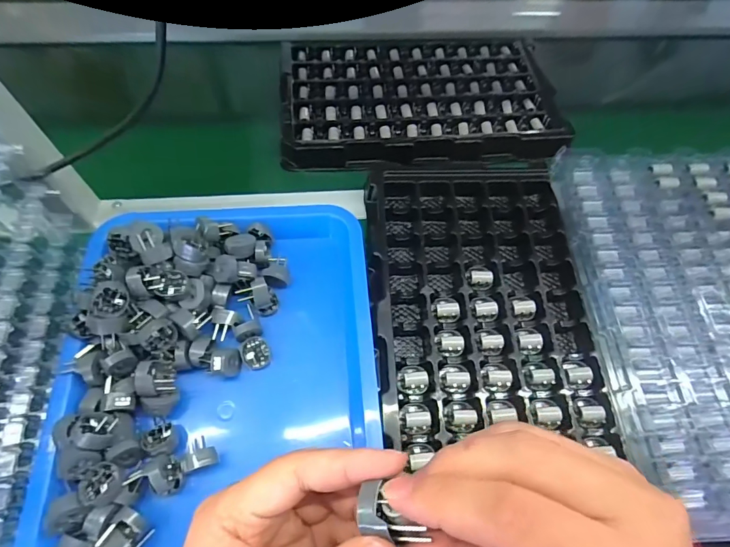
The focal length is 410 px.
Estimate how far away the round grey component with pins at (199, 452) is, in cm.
33.2
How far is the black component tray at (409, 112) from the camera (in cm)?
54.3
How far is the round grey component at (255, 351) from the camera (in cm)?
37.9
